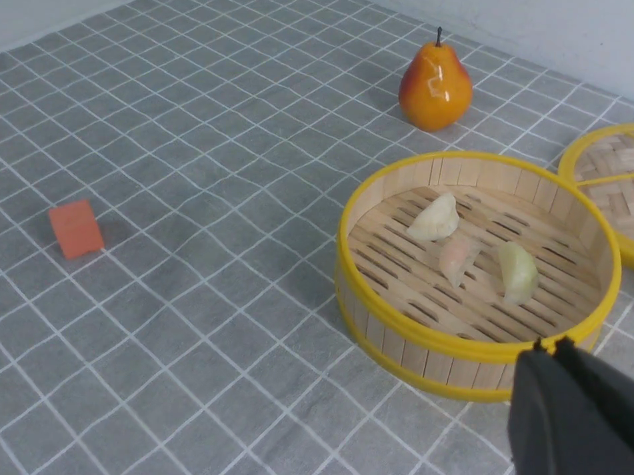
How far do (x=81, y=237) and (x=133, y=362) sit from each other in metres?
0.135

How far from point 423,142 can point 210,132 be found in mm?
243

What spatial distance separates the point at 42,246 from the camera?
1.916ft

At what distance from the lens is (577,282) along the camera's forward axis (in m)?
0.504

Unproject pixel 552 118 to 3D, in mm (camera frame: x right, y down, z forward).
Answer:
(281, -143, 730)

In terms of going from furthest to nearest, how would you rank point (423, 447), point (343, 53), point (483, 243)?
point (343, 53) → point (483, 243) → point (423, 447)

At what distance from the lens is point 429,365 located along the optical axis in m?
0.443

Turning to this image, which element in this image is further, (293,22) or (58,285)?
(293,22)

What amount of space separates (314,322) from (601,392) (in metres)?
0.424

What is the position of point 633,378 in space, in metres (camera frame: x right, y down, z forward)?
(0.252, 0.113, 0.483)

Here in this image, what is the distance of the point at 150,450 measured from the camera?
0.442 metres

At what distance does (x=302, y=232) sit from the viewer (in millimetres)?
583

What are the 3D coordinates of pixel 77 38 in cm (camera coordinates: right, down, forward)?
(-34.5, -28.5, 87.6)

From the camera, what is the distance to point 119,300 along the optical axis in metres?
0.535

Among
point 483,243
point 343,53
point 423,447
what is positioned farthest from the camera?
point 343,53

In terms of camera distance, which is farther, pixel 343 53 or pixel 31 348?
pixel 343 53

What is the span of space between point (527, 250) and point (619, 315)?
0.309 feet

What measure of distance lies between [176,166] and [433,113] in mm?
286

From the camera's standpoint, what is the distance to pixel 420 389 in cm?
47.2

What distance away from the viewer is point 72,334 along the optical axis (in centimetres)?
51.2

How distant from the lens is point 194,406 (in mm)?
463

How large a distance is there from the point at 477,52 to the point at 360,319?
0.517m
